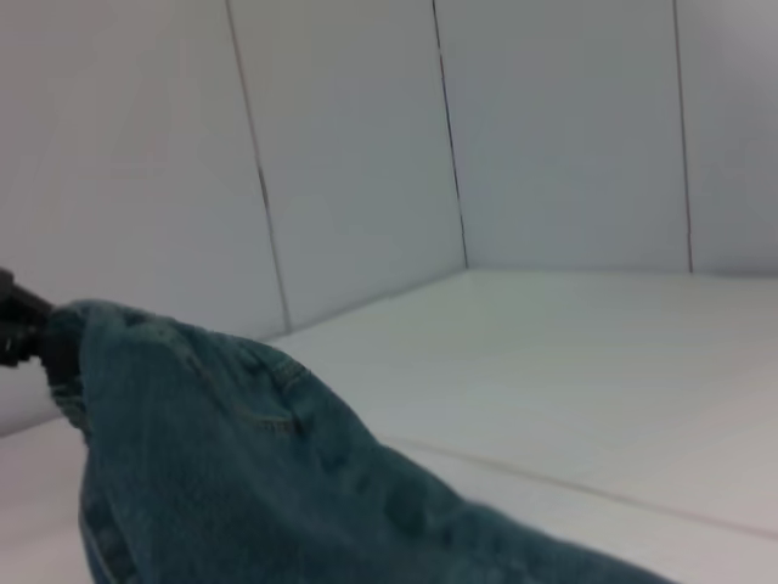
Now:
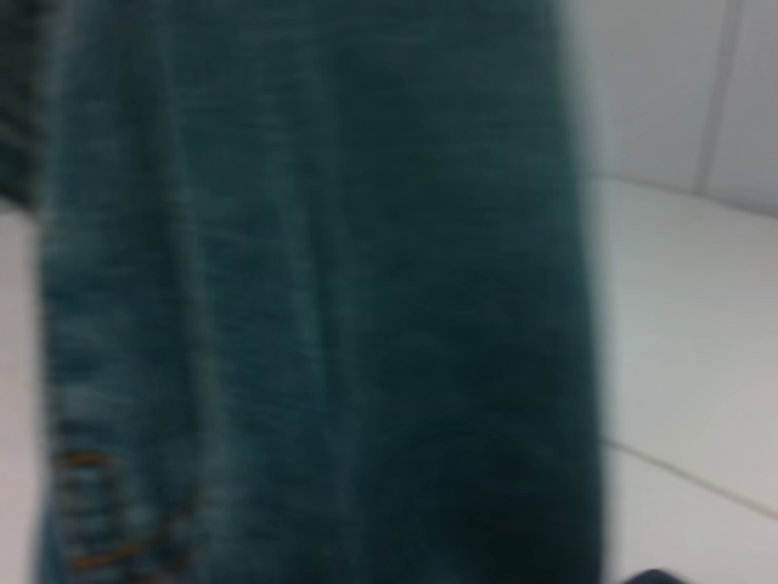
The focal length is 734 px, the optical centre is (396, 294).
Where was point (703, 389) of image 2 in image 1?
[664, 429]
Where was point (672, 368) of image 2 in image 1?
[641, 416]
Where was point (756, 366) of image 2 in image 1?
[713, 403]
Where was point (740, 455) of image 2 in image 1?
[685, 472]
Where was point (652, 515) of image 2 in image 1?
[607, 525]
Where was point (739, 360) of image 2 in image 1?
[699, 400]
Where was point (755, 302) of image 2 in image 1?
[723, 350]
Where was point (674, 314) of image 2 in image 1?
[650, 374]
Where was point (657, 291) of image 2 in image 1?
[638, 357]
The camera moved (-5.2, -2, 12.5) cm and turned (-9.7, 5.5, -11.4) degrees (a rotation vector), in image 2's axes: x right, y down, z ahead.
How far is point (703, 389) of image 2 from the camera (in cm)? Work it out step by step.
Match in image 1: (664, 429)
Lens distortion: small
Corrected for the turn = (664, 429) rotated by (9.7, -5.5, 11.4) degrees = (564, 343)
Parallax in x = 564 - 703 = -139 px
Pixels from centre = 564 - 396 = 168 px
Depth = (focal length · move right - pixels from centre · move ahead) / parallax = (734 · (-5.2) - 168 · 12.5) / (-139) = (-3816.8 - 2100) / (-139) = -5916.8 / (-139) = 42.6 cm
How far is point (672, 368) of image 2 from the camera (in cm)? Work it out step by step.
Match in image 1: (641, 416)
Lens distortion: small
Corrected for the turn = (641, 416) rotated by (9.7, -5.5, 11.4) degrees = (546, 327)
Parallax in x = 546 - 672 = -126 px
Pixels from centre = 546 - 396 = 150 px
Depth = (focal length · move right - pixels from centre · move ahead) / parallax = (734 · (-5.2) - 150 · 12.5) / (-126) = (-3816.8 - 1875) / (-126) = -5691.8 / (-126) = 45.2 cm
